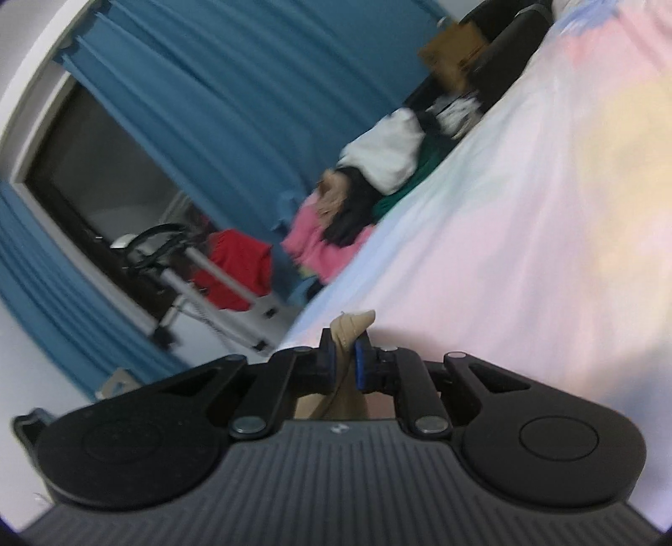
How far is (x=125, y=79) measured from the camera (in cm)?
103.2

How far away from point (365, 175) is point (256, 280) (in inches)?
21.22

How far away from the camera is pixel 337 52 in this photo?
4.002ft

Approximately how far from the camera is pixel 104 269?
143.6 cm

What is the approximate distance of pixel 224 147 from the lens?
4.060 ft

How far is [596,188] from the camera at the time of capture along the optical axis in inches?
6.50

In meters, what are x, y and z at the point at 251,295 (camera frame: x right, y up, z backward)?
(-0.331, -0.127, -1.110)

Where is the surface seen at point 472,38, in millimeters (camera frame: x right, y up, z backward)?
(570, 972, -1009)

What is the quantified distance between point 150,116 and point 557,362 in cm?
159.1

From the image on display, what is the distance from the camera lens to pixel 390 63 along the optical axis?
1.29m

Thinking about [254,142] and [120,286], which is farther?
[120,286]

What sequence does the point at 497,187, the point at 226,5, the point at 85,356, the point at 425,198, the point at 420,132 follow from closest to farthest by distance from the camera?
the point at 497,187 < the point at 425,198 < the point at 420,132 < the point at 226,5 < the point at 85,356

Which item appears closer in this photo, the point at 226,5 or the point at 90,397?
the point at 226,5

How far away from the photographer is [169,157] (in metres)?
1.19

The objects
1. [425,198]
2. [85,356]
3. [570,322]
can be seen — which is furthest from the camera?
[85,356]

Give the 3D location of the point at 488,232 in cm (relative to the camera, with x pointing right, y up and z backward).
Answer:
(12.2, 2.4, -23.9)

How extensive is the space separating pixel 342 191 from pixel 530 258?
0.83 m

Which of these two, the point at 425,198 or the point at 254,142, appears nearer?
the point at 425,198

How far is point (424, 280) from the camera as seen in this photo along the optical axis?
0.26 meters

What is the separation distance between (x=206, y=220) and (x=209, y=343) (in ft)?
2.11

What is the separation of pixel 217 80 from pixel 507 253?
1.44 meters

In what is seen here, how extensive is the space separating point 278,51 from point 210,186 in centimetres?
71.0

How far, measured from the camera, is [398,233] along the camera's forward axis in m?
0.37
